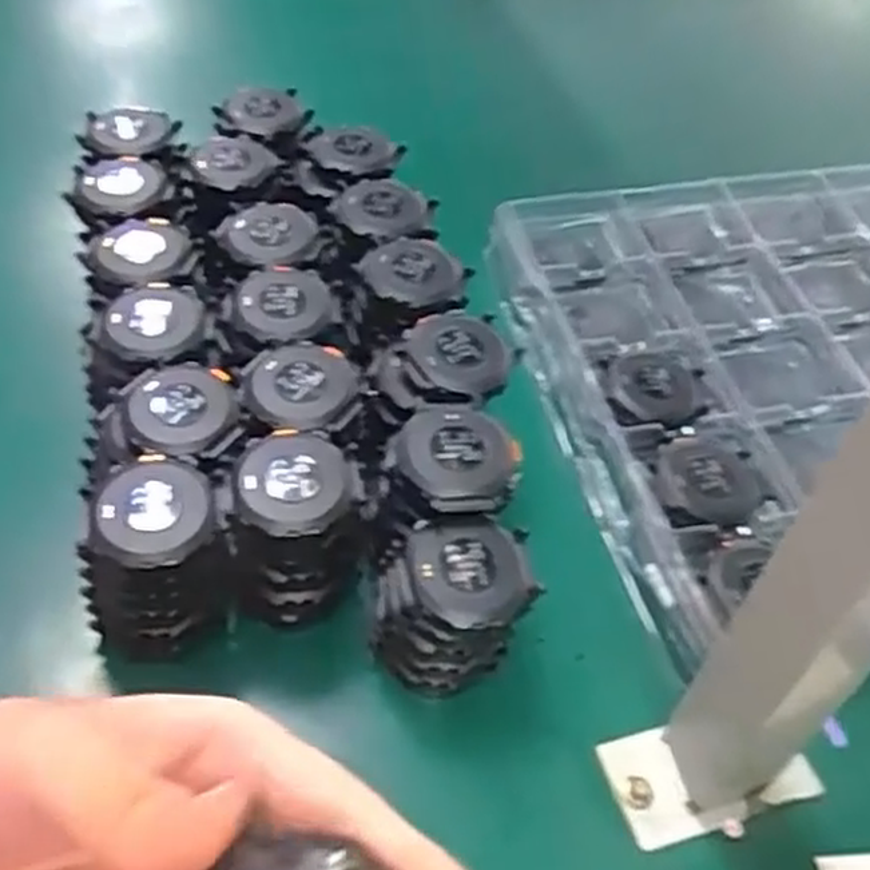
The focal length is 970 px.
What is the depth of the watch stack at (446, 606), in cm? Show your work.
Edge pixels: (456, 521), (456, 691)
Real size ~ 6.9 cm
Apparent size = 691 - 521 = 170 px
Depth = focal length * real size / apparent size = 970 * 6.9 / 170 = 39.4 cm
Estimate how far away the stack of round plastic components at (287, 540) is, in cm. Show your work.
Edge pixels: (295, 433), (295, 624)
Real size ~ 7.9 cm
Apparent size = 624 - 433 = 191 px
Depth = focal length * real size / apparent size = 970 * 7.9 / 191 = 40.1 cm
